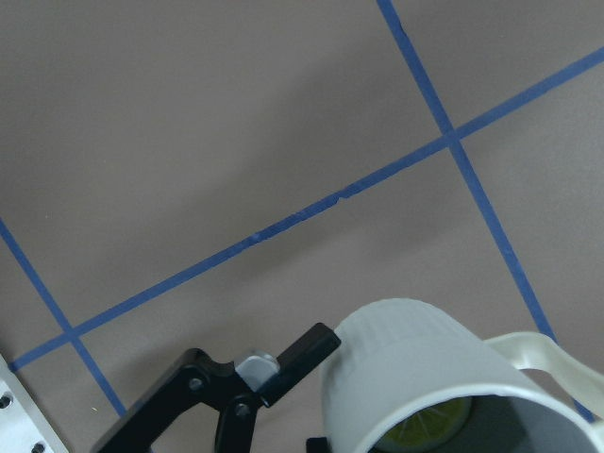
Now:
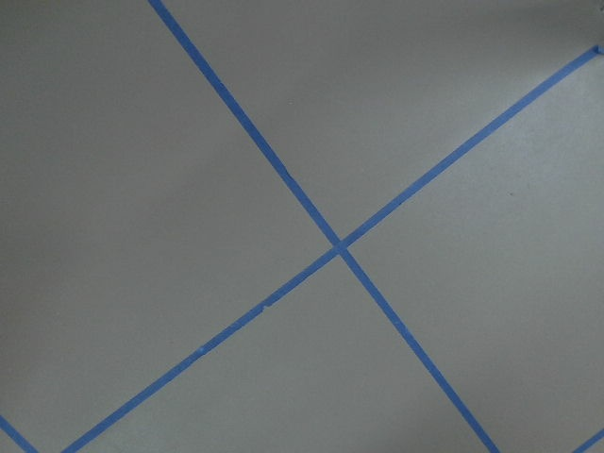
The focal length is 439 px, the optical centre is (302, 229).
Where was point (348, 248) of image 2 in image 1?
[461, 141]
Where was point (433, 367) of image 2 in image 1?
[542, 320]
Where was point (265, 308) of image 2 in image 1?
[341, 199]
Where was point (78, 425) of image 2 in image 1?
[109, 294]
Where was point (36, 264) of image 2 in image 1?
[91, 99]
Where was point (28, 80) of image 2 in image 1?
out of view
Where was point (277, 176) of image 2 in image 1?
[387, 31]
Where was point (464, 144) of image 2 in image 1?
out of view
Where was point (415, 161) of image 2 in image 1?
[577, 36]
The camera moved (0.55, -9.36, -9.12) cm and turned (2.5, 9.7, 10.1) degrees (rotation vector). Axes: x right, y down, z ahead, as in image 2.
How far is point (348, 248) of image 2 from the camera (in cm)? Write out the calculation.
In image 1: (461, 141)
Lens distortion: small
Without the rotation = (461, 141) rotated by (-2.5, -9.7, -10.1) degrees = (365, 145)
Disparity in y = 145 - 248 = -103 px
Pixels from centre = 145 - 229 = -84 px
Depth = (focal length * move down - pixels from centre * move ahead) / disparity = (439 * (-9.36) - (-84) * (-9.12)) / (-103) = (-4109.04 - 766.08) / (-103) = -4875.12 / (-103) = 47.3 cm
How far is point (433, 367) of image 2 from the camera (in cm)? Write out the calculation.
In image 1: (542, 320)
Lens distortion: small
Without the rotation = (542, 320) rotated by (-2.5, -9.7, -10.1) degrees = (467, 298)
Disparity in y = 298 - 367 = -69 px
Pixels from centre = 298 - 229 = 69 px
Depth = (focal length * move down - pixels from centre * move ahead) / disparity = (439 * (-9.36) - 69 * (-9.12)) / (-69) = (-4109.04 - (-629.28)) / (-69) = -3479.76 / (-69) = 50.4 cm
